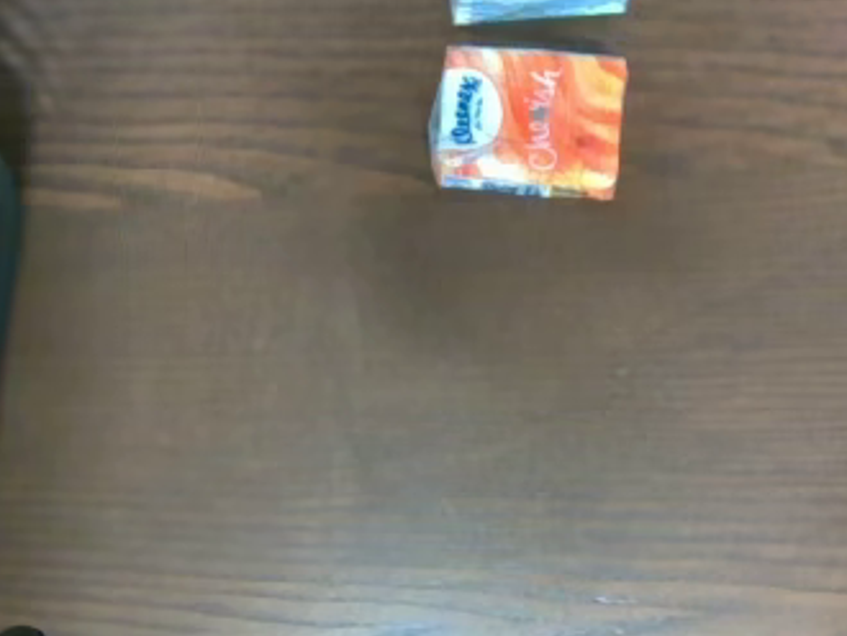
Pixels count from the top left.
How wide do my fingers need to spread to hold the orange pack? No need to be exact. approx. 3 inches
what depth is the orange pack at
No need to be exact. approx. 13 inches
